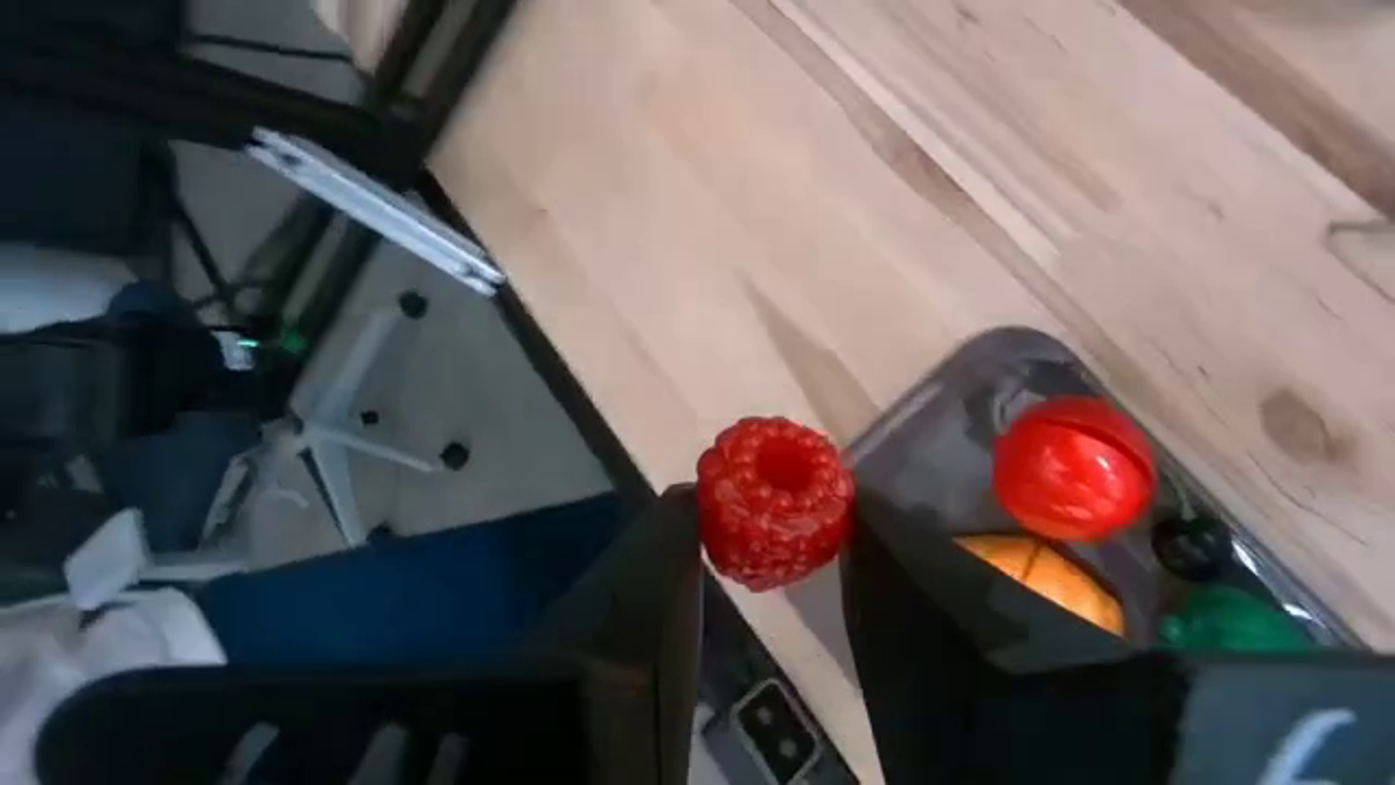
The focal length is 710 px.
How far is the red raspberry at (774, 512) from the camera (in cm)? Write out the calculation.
True size ≈ 2.4 cm
Endpoints: (774, 417), (774, 587)
Size in pixels = 587 − 417 = 170 px
Distance from the camera = focal length × true size / size in pixels = 710 × 2.4 / 170 = 10.0 cm
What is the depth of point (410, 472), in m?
1.77
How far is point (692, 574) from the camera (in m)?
0.08
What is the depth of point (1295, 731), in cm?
3.6
